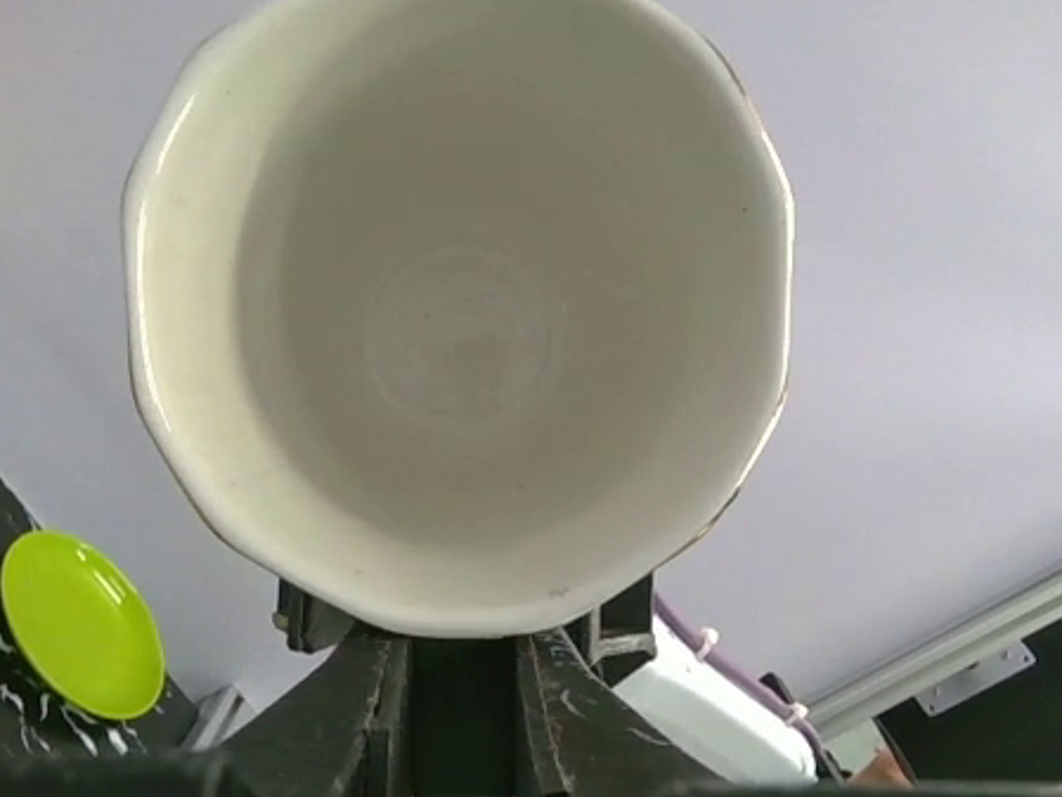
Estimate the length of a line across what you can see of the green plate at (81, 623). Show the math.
Real span ≈ 15.0 cm
Edge pixels: (14, 541), (147, 707)
Apparent span = √((147 − 14)² + (707 − 541)²) = 213 px
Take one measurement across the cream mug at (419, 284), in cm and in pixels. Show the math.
Real span ≈ 7.9 cm
Edge pixels: (128, 284), (788, 284)
Apparent span = 788 − 128 = 660 px
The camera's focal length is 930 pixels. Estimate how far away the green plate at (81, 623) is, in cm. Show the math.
Distance from the camera = focal length × real span ÷ apparent span = 930 × 15.0 ÷ 213 = 65.5 cm
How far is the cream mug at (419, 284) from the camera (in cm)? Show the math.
Distance from the camera = focal length × real span ÷ apparent span = 930 × 7.9 ÷ 660 = 11.1 cm
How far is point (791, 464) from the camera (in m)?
0.748
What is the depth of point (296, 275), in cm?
12.0
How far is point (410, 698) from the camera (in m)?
0.125
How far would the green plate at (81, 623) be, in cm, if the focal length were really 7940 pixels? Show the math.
Distance from the camera = focal length × real span ÷ apparent span = 7940 × 15.0 ÷ 213 = 559.2 cm
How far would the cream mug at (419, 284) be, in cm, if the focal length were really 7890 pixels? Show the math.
Distance from the camera = focal length × real span ÷ apparent span = 7890 × 7.9 ÷ 660 = 94.4 cm
